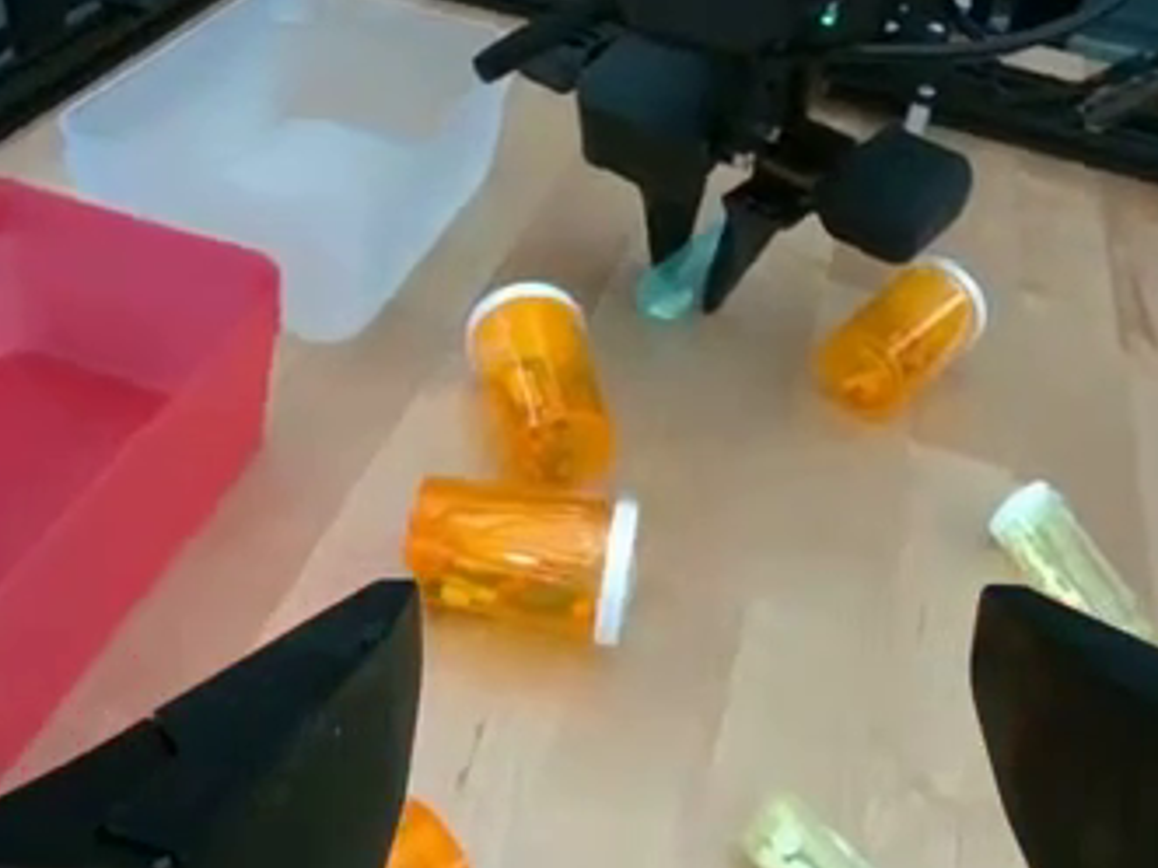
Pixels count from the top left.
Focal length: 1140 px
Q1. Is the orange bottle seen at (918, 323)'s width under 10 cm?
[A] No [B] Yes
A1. B

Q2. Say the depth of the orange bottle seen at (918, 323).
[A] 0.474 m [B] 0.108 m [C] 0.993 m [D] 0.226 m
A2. A

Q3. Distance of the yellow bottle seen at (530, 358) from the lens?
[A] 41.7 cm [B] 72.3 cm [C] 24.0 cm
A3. A

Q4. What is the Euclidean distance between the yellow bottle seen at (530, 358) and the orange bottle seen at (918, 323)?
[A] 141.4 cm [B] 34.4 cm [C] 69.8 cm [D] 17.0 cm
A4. D

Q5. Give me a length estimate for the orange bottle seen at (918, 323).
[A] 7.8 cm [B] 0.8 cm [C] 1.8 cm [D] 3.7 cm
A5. A

